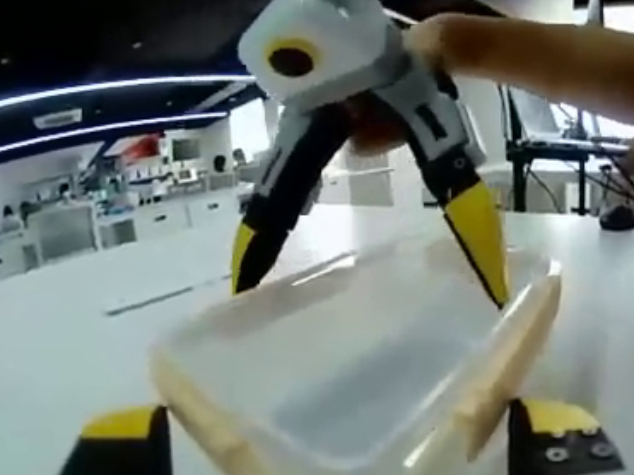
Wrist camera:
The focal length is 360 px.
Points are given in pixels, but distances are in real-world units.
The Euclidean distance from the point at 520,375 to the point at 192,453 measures seven inches.
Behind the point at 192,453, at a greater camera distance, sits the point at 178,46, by one hundred fifty-two inches.
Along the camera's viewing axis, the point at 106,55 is one hundred forty-one inches out.
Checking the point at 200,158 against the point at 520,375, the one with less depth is the point at 520,375.
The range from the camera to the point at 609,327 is nine inches.
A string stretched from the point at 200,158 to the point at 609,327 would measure two hundred twenty-six inches.
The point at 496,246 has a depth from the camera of five inches.
